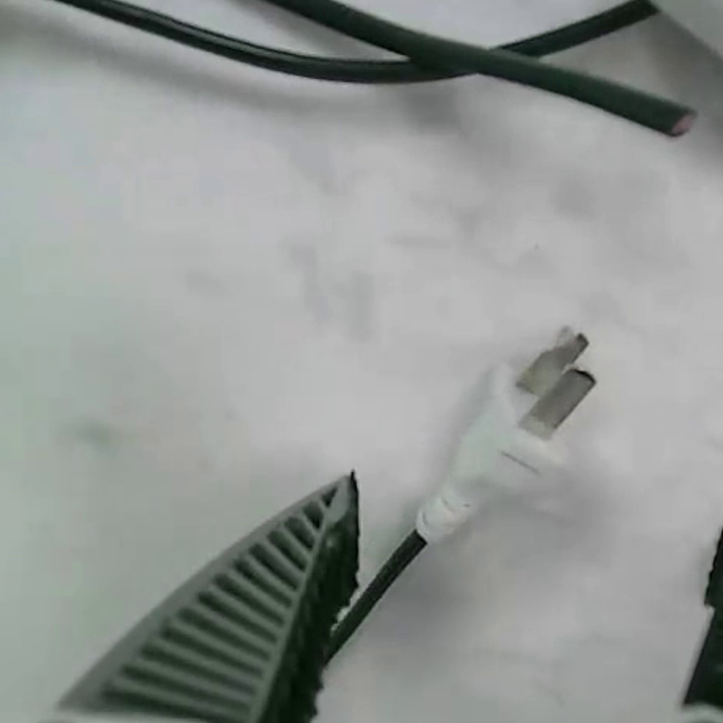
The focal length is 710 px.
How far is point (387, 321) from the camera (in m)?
0.154
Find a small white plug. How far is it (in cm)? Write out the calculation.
Position in the image: (507, 453)
Opposite edges: (472, 422), (559, 467)
Size in pixels = √((559 − 472)² + (467 − 422)²) = 98 px
Physical size ≈ 2.2 cm
Depth = focal length × physical size / size in pixels = 710 × 2.2 / 98 = 15.9 cm
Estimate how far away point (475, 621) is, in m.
0.179
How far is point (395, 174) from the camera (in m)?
0.141
